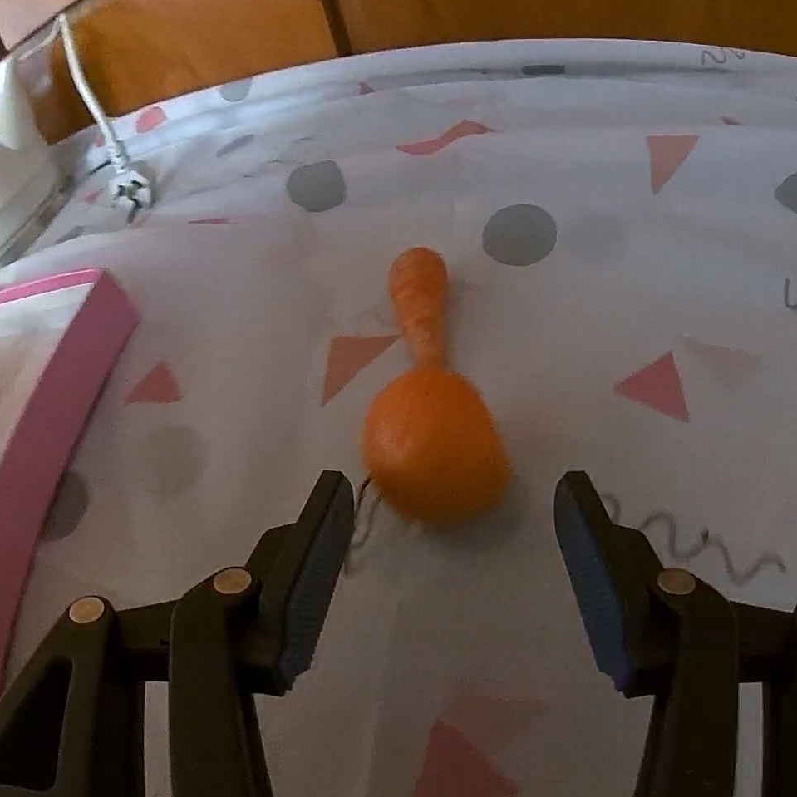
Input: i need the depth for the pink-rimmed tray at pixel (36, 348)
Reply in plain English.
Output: It's 0.207 m away.
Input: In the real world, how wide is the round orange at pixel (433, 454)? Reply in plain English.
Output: About 0.033 m across.
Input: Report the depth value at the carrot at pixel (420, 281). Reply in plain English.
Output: Approximately 0.179 m.
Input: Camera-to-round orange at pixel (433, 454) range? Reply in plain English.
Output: It's 0.118 m away.
